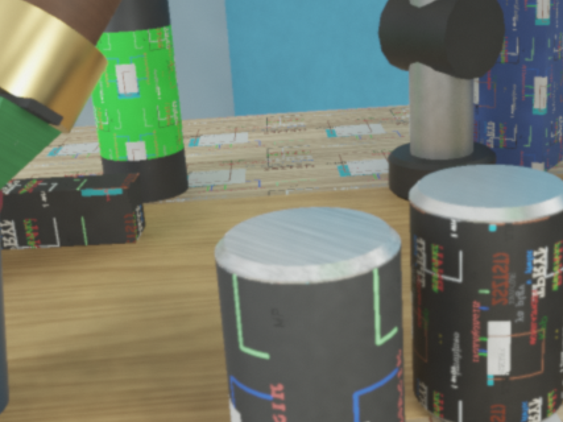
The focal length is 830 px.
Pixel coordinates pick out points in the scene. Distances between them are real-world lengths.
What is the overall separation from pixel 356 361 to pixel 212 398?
13.8cm

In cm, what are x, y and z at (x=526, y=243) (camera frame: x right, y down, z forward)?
(10.3, 1.4, 34.5)

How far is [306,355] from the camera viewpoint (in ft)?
1.005

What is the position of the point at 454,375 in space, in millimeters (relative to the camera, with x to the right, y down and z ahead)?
(78, 74, 373)

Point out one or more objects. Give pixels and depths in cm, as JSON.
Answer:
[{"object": "can", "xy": [491, 294], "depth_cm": 35.3}, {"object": "box", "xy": [528, 58], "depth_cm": 72.0}]

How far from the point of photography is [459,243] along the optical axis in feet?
1.150

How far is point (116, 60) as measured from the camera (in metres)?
0.710

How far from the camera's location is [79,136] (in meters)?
1.021

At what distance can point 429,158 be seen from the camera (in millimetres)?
696

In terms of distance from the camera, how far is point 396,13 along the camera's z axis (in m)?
0.678

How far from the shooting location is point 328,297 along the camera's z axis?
29.9cm

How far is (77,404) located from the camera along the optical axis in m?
0.433
